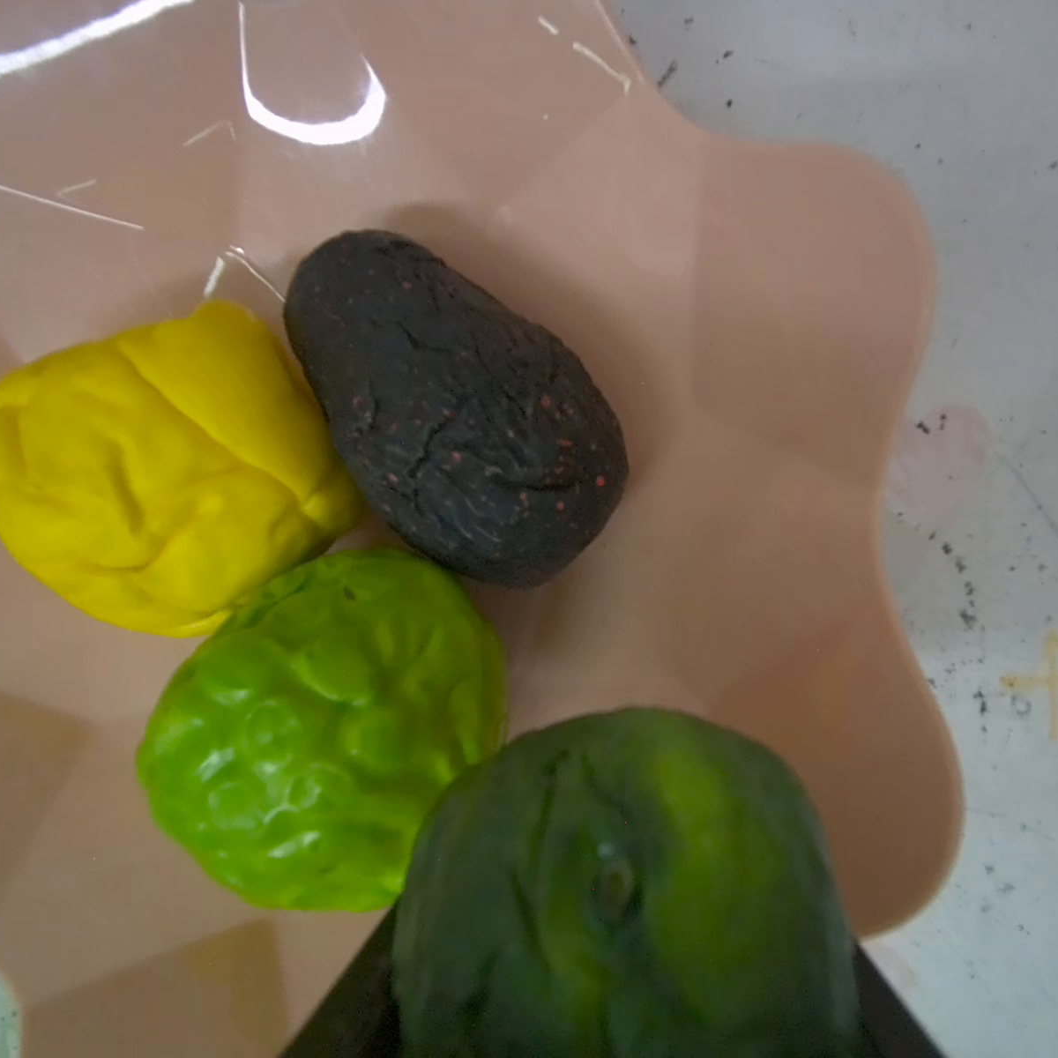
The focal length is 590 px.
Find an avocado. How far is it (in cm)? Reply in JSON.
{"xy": [475, 424], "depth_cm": 11.8}
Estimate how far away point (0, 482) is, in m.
0.11
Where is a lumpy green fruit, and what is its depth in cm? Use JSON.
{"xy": [334, 707], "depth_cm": 10.8}
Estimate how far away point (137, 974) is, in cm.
14.1
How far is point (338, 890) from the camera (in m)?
0.11
